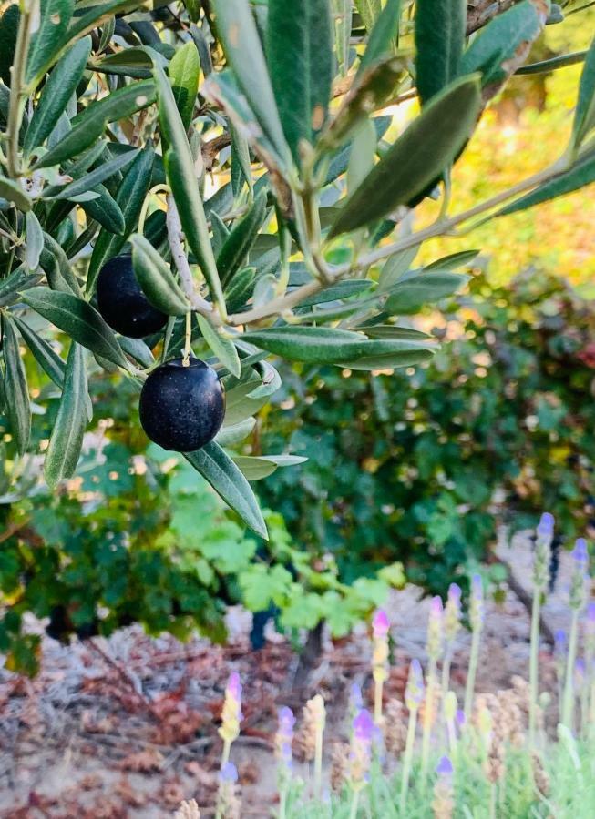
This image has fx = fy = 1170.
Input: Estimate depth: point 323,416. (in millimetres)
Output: 1128 mm.
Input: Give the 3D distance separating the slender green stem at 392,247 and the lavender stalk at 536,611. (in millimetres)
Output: 655 mm.
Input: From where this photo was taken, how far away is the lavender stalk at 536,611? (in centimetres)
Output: 86.2 cm.
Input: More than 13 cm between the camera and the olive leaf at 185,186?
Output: Yep.
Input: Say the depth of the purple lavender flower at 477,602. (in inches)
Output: 32.6 in.
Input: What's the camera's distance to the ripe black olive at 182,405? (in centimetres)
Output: 30.8 cm.
